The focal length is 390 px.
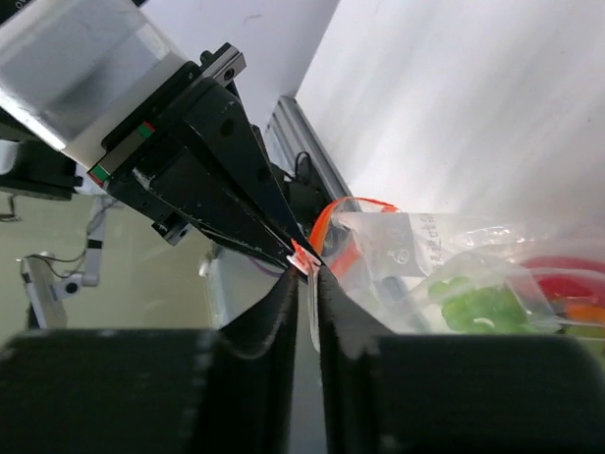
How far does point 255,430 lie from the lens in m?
0.064

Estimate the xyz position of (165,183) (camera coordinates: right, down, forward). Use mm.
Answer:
(-59, -19, 167)

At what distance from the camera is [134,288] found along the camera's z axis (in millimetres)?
1742

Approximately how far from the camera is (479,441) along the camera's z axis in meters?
0.029

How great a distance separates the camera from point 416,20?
48.8cm

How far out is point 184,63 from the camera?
0.160 meters

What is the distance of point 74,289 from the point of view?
81.5 centimetres

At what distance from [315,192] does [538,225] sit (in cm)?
35.4

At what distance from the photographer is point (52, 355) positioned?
0.034 meters

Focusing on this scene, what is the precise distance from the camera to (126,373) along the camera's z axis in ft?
0.107

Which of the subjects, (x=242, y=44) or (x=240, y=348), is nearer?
(x=240, y=348)

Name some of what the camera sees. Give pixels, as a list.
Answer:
- bag [423,244]

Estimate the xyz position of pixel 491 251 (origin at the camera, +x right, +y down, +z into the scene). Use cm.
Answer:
(16.7, 2.1, 33.5)

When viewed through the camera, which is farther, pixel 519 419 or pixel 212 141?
pixel 212 141

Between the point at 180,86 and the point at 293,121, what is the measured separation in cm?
61.7

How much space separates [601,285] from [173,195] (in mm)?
296

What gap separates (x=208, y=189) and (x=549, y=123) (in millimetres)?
300

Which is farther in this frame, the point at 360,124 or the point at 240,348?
the point at 360,124
